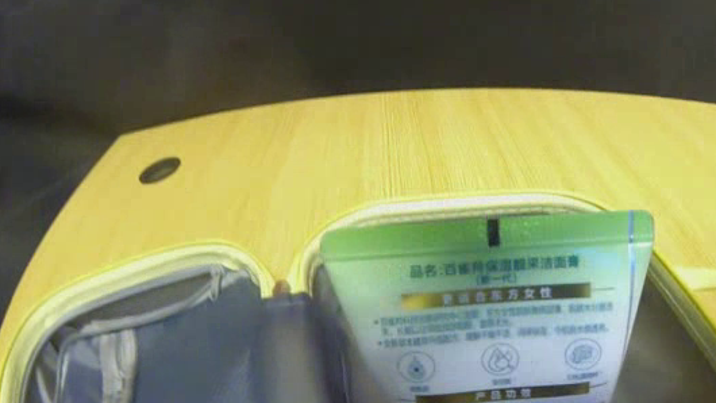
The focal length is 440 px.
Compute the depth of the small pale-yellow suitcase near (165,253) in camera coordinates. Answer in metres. Along the camera's viewing axis, the small pale-yellow suitcase near (165,253) is 0.295 m out.
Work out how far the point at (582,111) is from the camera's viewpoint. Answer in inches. The depth of the point at (582,111) is 21.5 in.
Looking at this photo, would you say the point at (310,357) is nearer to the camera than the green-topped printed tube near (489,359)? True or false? False
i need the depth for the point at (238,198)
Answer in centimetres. The depth of the point at (238,198) is 46.2 cm.
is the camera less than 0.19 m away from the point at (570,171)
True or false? False
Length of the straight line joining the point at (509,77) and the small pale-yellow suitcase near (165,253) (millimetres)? The 3D distance between the point at (509,77) and the small pale-yellow suitcase near (165,253) comes to 498 mm.
